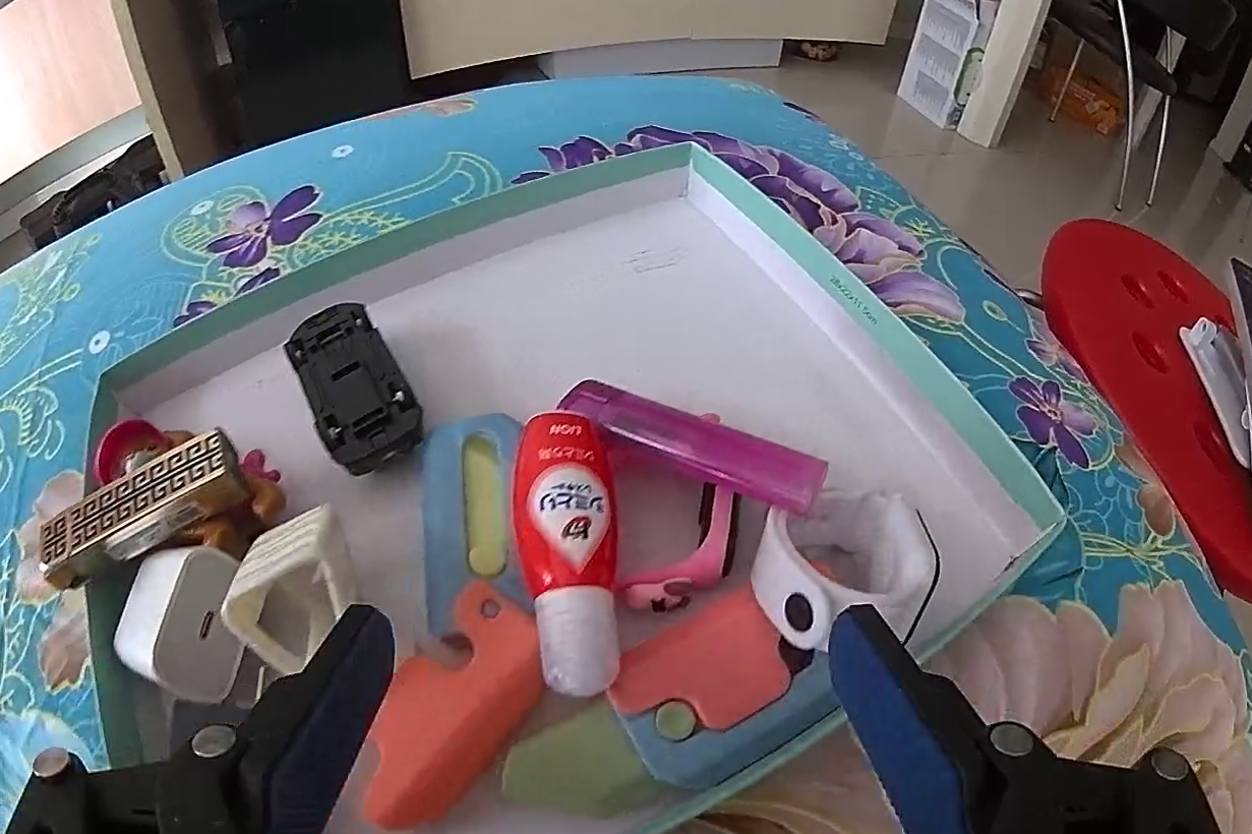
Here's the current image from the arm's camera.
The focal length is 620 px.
width across the red tube at <560, 468>: 2.4 cm
distance between the red stool at <1120, 298> and the translucent purple plastic lighter at <708, 450>: 32.9 cm
d(the red tube at <560, 468>, the shallow teal-rimmed white box at <611, 202>): 16.6 cm
